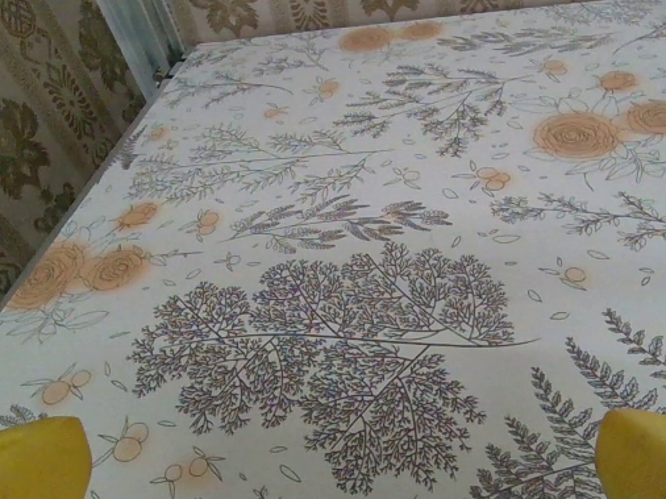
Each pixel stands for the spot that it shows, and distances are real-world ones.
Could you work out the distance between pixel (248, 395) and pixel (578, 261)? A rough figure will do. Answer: Best guess: 14 cm.
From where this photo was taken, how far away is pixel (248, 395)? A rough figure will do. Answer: Maybe 19 cm.
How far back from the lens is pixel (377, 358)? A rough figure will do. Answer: 19 cm from the camera.
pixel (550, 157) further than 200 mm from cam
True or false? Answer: True
